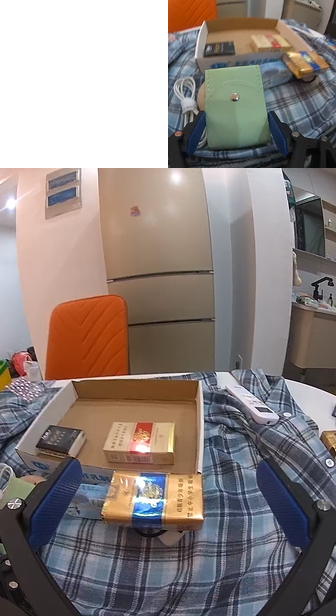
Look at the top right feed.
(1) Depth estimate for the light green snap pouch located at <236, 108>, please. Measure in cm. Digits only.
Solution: 11
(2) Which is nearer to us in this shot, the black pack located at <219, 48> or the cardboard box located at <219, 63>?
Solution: cardboard box
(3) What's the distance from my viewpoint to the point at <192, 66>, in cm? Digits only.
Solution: 19
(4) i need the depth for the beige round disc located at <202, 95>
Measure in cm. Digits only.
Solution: 14
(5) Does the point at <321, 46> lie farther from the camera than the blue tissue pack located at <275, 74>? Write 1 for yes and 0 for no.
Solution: 1
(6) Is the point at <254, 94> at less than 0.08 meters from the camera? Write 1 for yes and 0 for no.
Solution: 0
